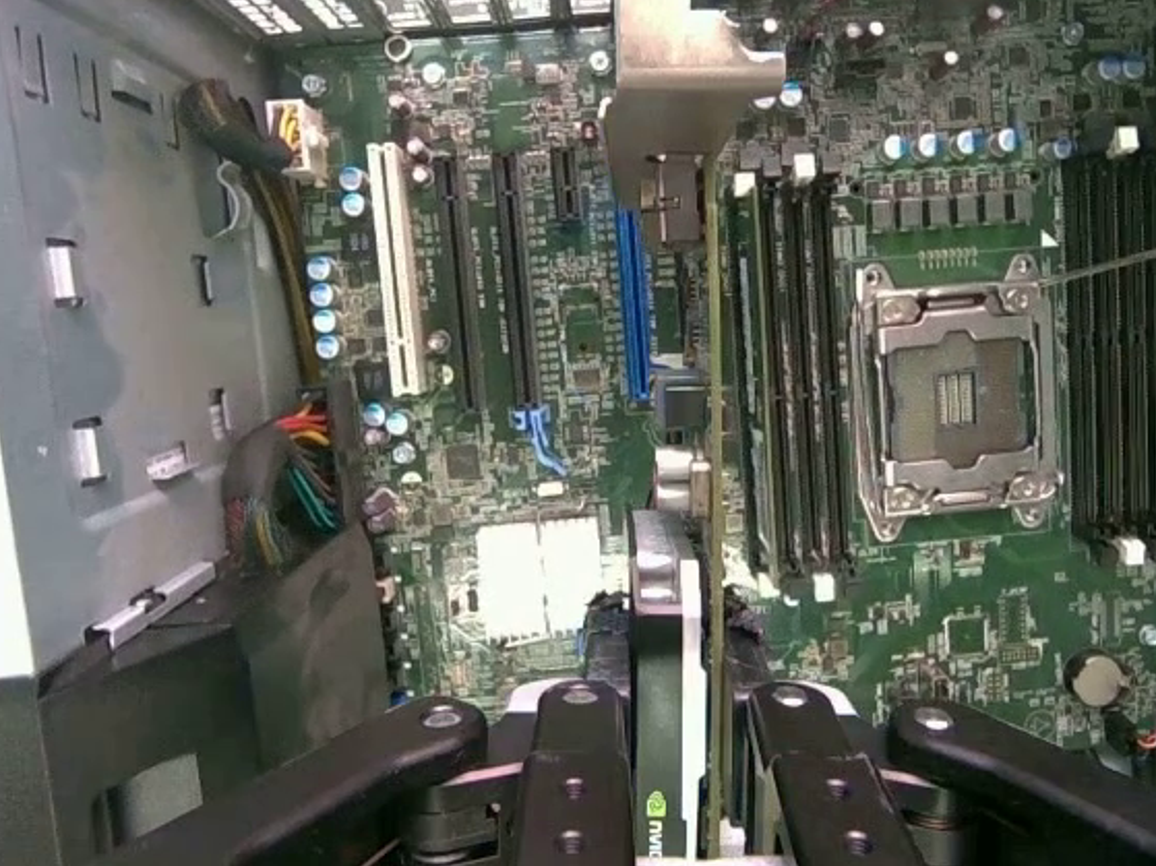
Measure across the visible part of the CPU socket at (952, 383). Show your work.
True size ~ 8.4 cm
Edges: (946, 285), (962, 512)
Size in the image = sqrt((962 - 946)**2 + (512 - 285)**2) = 228 px
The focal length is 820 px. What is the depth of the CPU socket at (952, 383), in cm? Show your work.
Distance from the camera = focal length * true size / size in the image = 820 * 8.4 / 228 = 30.2 cm
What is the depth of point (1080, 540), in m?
0.31
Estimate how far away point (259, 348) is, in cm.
26.3
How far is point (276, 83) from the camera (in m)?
0.28
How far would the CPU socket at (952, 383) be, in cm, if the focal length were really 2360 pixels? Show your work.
Distance from the camera = focal length * true size / size in the image = 2360 * 8.4 / 228 = 86.9 cm
